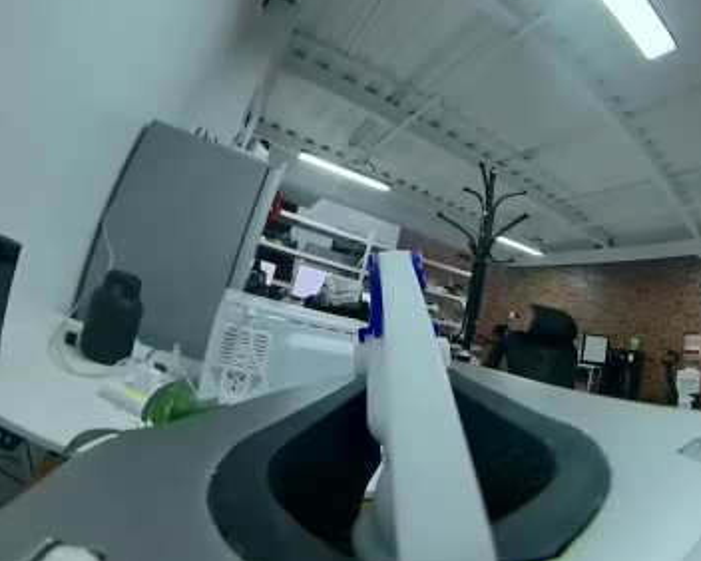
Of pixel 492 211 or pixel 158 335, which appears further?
pixel 492 211

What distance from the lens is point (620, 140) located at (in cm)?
174.1

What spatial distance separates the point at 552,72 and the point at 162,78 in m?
2.226

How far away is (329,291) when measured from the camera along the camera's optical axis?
1995mm

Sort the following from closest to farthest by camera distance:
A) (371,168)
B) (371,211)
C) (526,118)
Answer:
1. (526,118)
2. (371,168)
3. (371,211)

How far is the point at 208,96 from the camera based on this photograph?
1.351 m

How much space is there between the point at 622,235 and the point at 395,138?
375.0 centimetres

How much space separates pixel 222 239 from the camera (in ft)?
3.304

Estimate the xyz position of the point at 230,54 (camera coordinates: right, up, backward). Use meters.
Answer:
(-0.732, 1.240, -1.354)

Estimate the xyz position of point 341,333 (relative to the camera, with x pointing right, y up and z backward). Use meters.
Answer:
(-0.021, -0.123, -0.714)

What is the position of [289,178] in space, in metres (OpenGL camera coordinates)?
(-0.802, 1.287, -3.675)

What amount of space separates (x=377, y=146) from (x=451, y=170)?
908 mm

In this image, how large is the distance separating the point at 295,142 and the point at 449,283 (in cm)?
276.7

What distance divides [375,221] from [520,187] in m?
2.008

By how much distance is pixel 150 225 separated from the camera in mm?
920

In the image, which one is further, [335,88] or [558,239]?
[558,239]

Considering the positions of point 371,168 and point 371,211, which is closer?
point 371,168

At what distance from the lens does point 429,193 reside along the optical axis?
3842 millimetres

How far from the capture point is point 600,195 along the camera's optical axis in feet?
8.720

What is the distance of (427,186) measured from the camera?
12.066 feet

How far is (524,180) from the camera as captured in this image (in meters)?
2.893

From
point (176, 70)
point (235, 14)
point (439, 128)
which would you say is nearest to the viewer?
point (176, 70)

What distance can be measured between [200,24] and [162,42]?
27.8 centimetres
